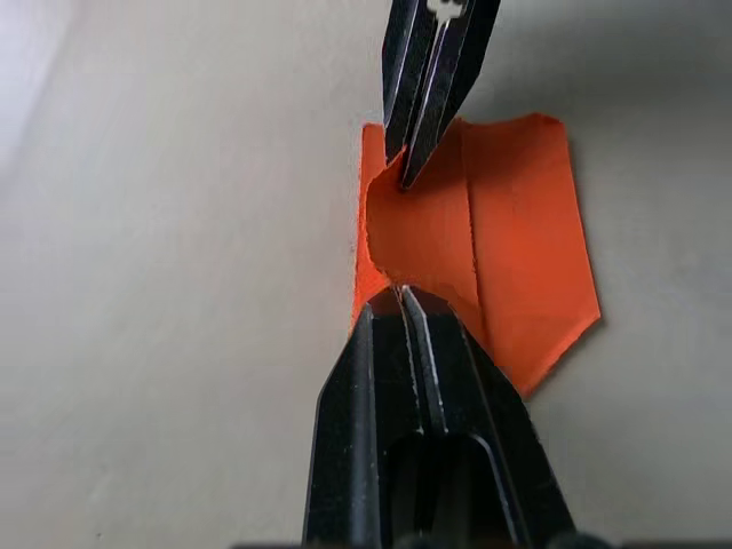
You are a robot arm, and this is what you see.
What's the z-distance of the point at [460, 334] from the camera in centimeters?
7.1
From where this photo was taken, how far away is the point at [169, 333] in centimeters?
14.1
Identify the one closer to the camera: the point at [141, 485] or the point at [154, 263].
point at [141, 485]
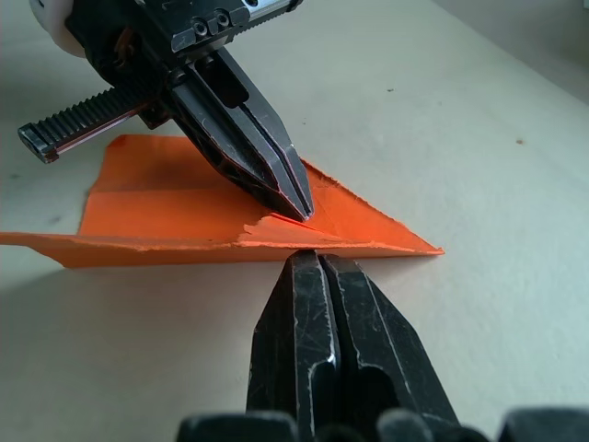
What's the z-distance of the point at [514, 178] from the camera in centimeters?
18.1
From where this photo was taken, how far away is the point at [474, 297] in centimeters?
14.0
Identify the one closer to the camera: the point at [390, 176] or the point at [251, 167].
point at [251, 167]
